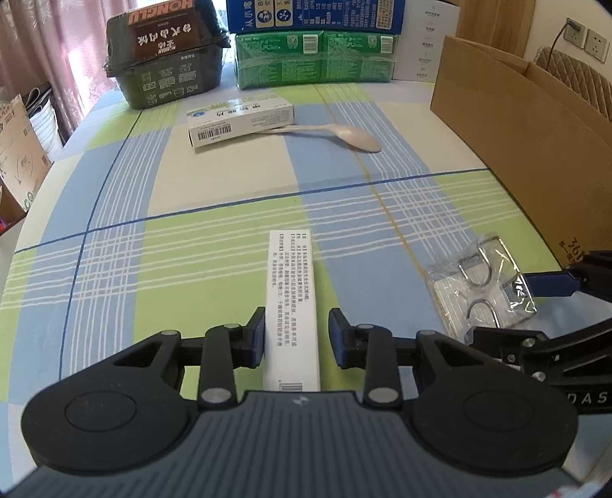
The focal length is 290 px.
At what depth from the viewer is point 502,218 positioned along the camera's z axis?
241mm

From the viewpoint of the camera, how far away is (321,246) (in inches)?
8.62

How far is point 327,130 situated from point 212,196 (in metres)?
0.145

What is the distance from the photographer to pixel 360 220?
0.774 feet

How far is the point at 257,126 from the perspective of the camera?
0.298m

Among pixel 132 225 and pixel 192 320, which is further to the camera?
pixel 132 225

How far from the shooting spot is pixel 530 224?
23.6 cm

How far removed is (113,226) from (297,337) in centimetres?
21.1

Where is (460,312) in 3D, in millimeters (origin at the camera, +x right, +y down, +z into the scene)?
(116, 49, 180)

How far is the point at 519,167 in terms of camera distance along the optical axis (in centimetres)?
23.6

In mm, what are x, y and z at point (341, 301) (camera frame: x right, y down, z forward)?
(28, 38, 190)

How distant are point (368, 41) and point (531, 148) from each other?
0.982 ft

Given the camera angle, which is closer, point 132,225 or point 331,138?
point 132,225

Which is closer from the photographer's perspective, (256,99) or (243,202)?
(243,202)

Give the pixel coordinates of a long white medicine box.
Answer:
(293, 307)

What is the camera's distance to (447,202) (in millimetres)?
253

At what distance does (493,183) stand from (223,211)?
298mm

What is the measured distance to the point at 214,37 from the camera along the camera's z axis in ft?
1.080
